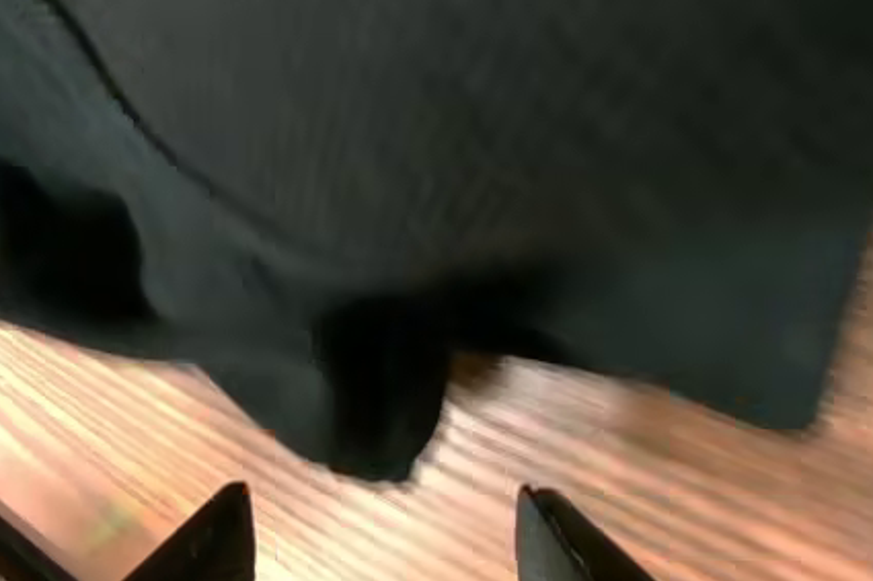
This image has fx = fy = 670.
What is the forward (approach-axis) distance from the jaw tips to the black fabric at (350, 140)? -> 0.028 m
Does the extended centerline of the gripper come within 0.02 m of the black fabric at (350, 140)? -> No
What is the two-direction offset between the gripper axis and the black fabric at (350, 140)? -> 0.008 m left and 0.047 m up
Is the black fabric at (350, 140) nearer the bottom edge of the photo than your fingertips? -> No
